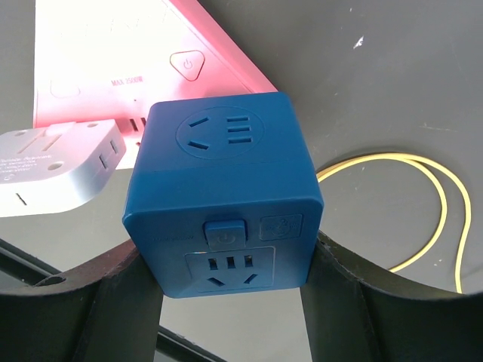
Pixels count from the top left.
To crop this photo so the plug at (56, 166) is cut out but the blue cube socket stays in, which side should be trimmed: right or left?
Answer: Left.
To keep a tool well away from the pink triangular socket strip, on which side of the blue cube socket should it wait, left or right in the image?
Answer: Right.
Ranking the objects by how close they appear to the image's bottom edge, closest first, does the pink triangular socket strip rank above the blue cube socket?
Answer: No.
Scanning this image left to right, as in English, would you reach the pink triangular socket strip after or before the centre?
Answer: Before.
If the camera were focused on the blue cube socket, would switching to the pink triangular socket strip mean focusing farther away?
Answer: Yes.
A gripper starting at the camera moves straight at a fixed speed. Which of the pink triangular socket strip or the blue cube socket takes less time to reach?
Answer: The blue cube socket.
